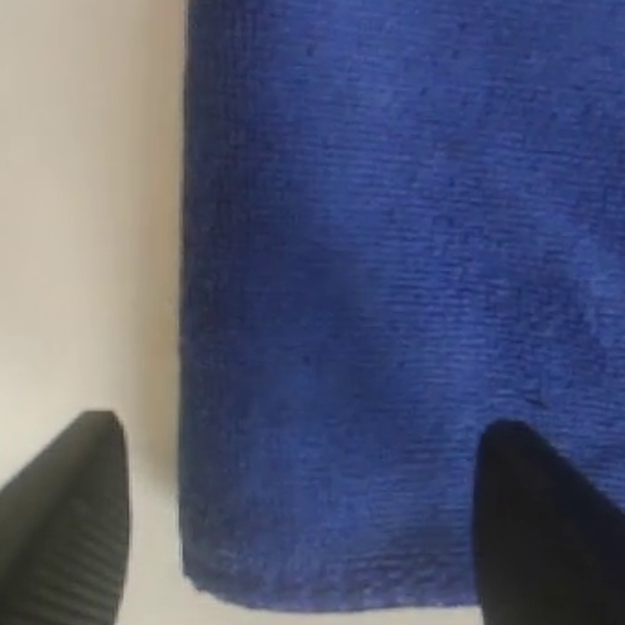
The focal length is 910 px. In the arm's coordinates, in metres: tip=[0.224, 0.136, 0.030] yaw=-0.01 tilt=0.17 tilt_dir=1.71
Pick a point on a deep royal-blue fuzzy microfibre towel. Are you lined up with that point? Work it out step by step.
Deep royal-blue fuzzy microfibre towel: pixel (539, 107)
Spot straight below the gripper: (298, 468)
Offset right in the picture ≈ 0.034 m
Offset up in the picture ≈ 0.049 m
Picture right, in the arm's axes = (cos(yaw), sin(yaw)) = (cos(-0.01), sin(-0.01)) = (1.000, -0.010)
Picture up, in the arm's axes = (-sin(yaw), cos(yaw)) = (0.010, 1.000)
Move = offset right * picture right + offset up * picture up = 0.034 * (1.000, -0.010) + 0.049 * (0.010, 1.000) = (0.034, 0.049) m
Target = tip + move = (0.224, 0.136) + (0.034, 0.049) = (0.258, 0.185) m
Length of the move = sqrt(0.034^2 + 0.049^2) = 0.060 m
Lined up (within 0.02 m)? 0.060 >= 0.02, so no
